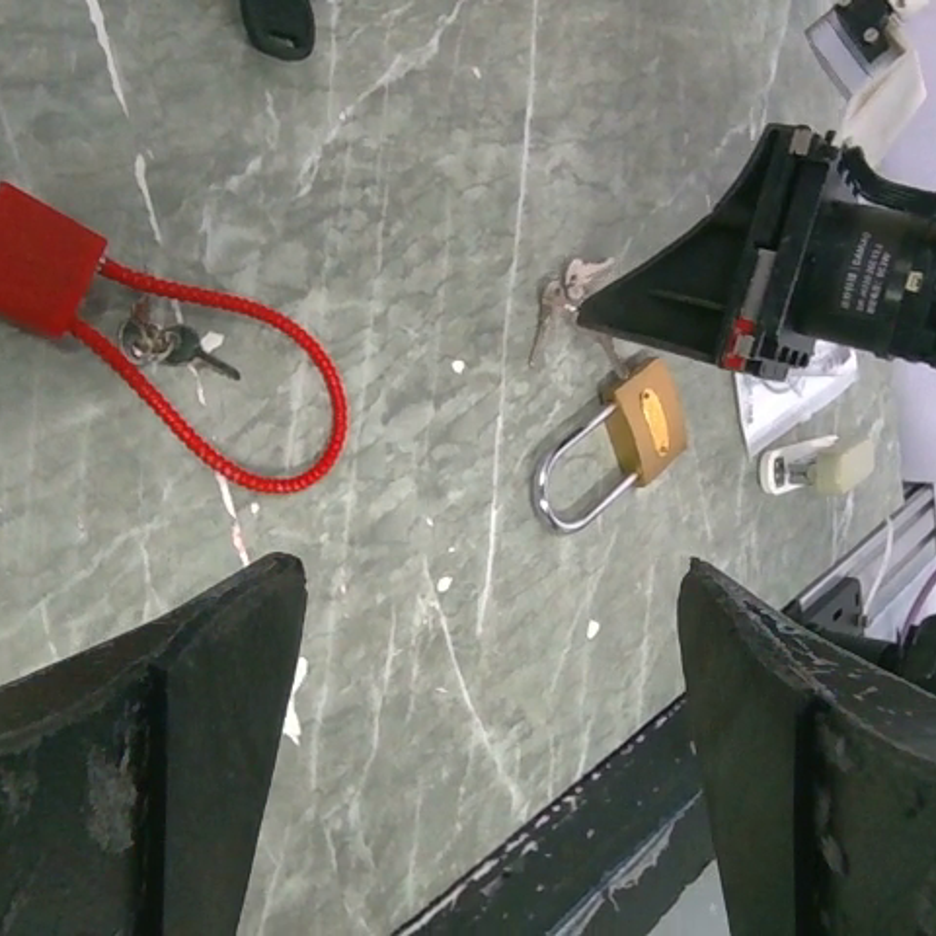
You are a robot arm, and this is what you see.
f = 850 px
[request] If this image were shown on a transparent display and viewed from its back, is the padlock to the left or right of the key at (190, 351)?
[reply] Left
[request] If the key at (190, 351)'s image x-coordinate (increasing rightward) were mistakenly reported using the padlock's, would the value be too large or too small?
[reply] Too large
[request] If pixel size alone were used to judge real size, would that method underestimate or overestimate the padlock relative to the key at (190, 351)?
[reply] Underestimate
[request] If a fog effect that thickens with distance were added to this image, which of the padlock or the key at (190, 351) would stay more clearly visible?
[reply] The key
